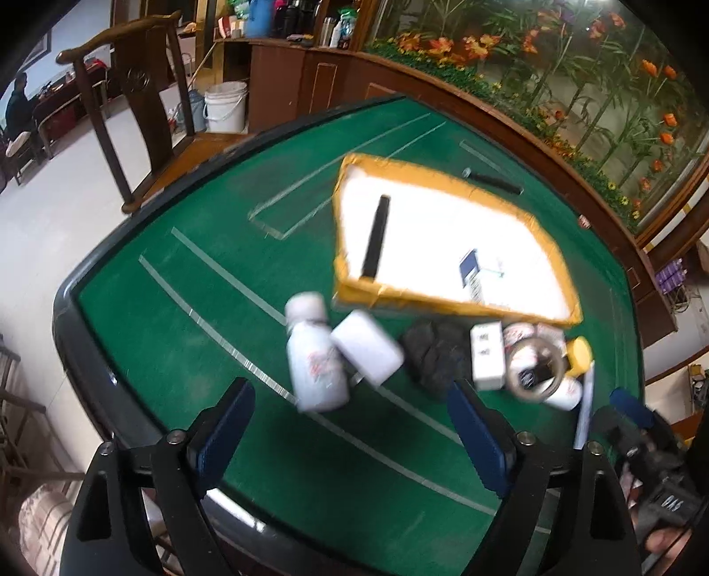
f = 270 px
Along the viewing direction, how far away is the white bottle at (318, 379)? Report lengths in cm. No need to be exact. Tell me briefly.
About 16 cm from the camera.
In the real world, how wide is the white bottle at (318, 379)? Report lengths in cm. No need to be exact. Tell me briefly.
About 3 cm, judging by the image.
